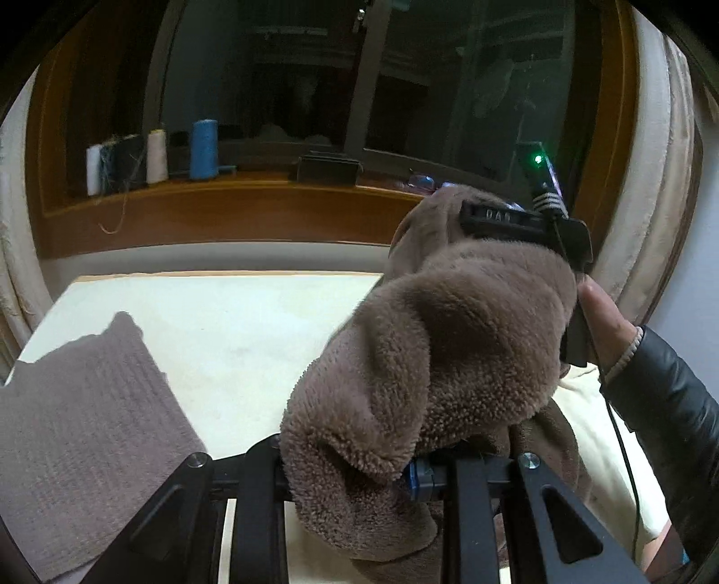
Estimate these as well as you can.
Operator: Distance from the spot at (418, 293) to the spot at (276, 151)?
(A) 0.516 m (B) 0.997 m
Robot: (A)
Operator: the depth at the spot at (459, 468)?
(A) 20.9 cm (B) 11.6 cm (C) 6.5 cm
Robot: (C)
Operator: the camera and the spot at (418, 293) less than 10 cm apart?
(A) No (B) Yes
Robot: (B)
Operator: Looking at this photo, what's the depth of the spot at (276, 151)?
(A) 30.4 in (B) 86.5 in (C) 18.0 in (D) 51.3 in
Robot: (C)
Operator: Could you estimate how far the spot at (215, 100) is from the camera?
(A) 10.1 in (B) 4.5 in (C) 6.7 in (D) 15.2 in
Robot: (D)
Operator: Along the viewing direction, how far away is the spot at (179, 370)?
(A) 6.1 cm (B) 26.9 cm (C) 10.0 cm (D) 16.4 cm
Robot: (B)
